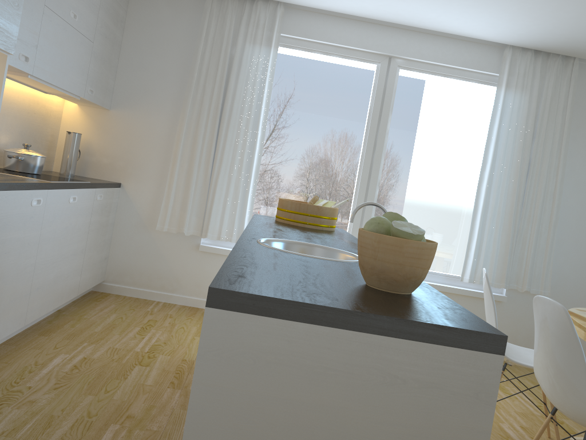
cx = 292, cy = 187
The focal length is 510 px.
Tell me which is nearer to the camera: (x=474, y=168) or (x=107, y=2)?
(x=107, y=2)

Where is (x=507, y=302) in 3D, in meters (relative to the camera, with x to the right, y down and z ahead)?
(1.90, 1.01, 4.50)

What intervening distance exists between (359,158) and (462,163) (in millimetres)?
936

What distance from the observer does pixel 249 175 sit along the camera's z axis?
14.2 feet

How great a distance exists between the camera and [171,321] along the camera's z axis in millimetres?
3880

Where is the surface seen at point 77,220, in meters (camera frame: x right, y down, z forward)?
(-1.49, 0.22, 3.50)

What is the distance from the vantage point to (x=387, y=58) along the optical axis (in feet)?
14.8

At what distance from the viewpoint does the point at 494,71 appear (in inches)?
176

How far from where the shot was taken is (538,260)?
4.43 meters

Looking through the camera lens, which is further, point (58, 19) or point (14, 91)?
point (14, 91)

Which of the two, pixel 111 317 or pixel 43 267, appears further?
pixel 111 317

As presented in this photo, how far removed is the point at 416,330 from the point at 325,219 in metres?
2.00

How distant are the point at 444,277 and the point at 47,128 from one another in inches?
142

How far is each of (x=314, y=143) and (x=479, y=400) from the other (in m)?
3.61

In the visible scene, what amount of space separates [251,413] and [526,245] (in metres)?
4.02

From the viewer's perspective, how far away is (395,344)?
1.00 m

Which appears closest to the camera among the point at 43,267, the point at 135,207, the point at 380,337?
the point at 380,337

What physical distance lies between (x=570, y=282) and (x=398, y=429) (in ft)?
13.8

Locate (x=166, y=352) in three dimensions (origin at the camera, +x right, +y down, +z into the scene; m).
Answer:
(-0.80, 1.04, 3.21)

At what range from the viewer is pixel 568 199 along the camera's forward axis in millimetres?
4515

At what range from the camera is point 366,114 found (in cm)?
453

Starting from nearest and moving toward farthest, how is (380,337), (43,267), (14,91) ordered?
1. (380,337)
2. (43,267)
3. (14,91)

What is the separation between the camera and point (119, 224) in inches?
172
